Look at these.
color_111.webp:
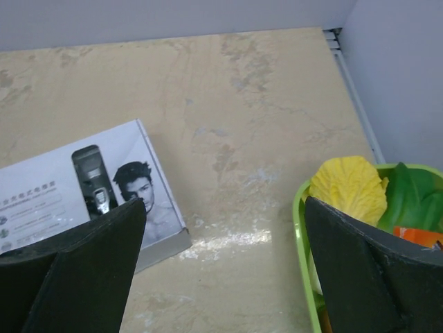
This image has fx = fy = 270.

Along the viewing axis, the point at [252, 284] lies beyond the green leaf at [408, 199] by 5.7 cm.
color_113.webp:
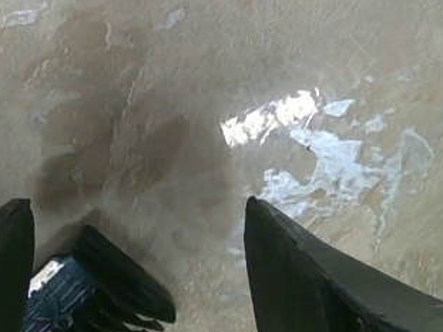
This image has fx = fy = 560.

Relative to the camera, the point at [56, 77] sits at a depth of 14.4 cm.
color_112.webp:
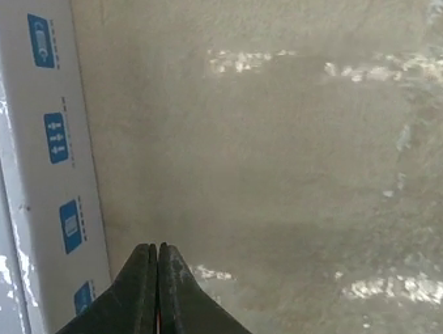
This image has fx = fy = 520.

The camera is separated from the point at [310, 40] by 18.0 cm.
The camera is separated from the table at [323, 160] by 18.5 cm.
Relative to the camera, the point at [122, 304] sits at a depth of 9.5 cm.
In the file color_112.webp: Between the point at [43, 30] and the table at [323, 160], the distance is 10.3 cm.
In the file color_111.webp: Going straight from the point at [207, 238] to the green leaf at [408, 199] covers 30.4 cm.
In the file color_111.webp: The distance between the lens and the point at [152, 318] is 40.4 cm.
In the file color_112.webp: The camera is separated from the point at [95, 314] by 9.0 cm.
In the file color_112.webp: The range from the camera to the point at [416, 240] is 18.6 cm.
